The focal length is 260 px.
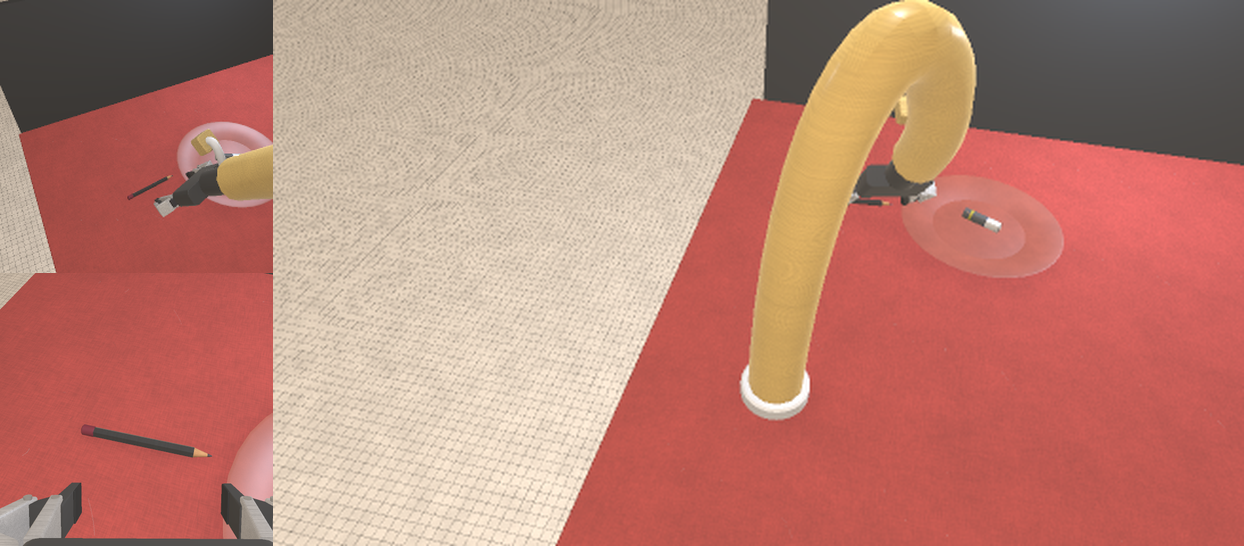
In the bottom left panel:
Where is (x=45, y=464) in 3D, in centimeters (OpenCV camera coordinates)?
(-8.4, 5.2, 25.0)

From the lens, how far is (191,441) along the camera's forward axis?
250 millimetres

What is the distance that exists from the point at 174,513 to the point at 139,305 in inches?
10.70

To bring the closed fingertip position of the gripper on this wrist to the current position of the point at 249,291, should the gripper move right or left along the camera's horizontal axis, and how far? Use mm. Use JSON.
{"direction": "right", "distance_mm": 150}

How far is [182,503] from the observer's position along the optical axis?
0.222 m

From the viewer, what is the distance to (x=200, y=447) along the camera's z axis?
0.246 m

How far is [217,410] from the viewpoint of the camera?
0.871ft

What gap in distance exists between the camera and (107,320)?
1.140 ft

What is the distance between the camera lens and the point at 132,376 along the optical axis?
0.973ft

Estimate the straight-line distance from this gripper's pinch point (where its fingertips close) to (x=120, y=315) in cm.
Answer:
25.7

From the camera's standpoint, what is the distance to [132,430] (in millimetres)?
261

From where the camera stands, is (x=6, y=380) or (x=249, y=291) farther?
(x=249, y=291)

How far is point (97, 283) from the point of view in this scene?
0.390 m

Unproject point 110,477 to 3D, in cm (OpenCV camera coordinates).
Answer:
(-2.3, 6.2, 23.8)

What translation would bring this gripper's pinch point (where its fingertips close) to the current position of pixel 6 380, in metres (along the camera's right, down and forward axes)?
(-0.157, -0.093, 0.132)

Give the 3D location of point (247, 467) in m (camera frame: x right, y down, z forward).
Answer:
(0.095, 0.050, 0.217)

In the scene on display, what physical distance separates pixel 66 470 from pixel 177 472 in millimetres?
102

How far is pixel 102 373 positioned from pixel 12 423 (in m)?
0.106

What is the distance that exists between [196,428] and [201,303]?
193 millimetres

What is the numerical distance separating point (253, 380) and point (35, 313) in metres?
0.296

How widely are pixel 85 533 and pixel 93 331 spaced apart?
235mm

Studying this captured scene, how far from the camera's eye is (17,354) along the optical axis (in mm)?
326
